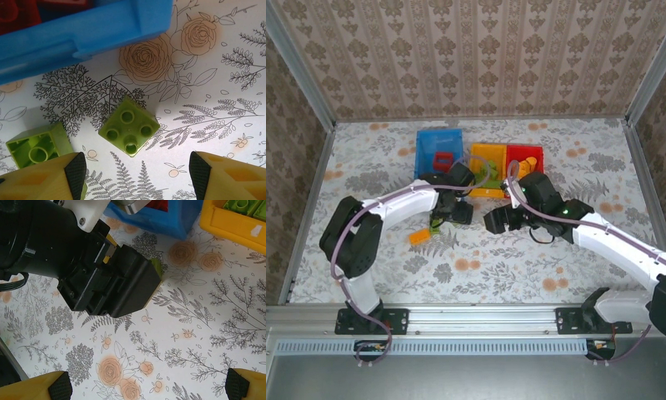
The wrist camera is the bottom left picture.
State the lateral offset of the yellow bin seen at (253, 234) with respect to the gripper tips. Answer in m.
0.111 right
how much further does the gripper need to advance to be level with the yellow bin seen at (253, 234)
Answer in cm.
13.9
